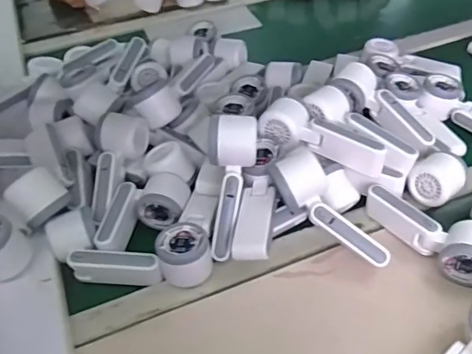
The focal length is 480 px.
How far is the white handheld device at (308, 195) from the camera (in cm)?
56.5
